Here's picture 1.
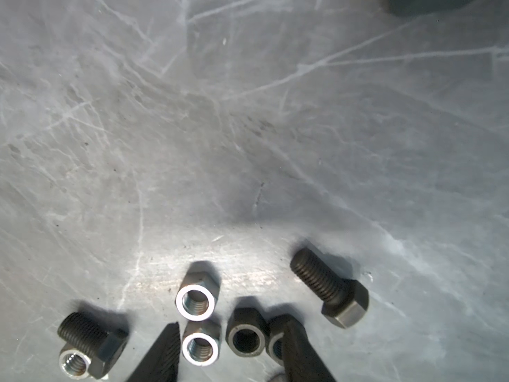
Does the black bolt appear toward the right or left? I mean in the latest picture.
left
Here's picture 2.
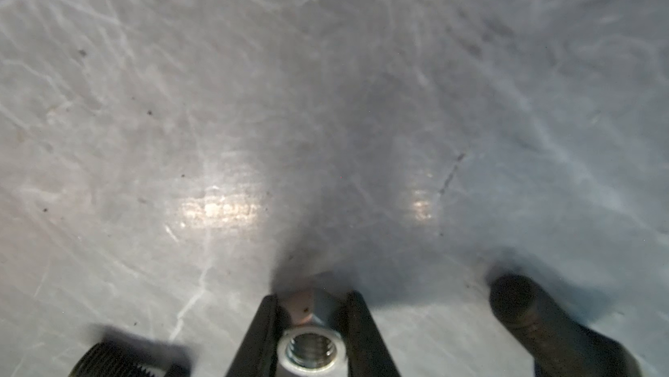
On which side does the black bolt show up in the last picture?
right
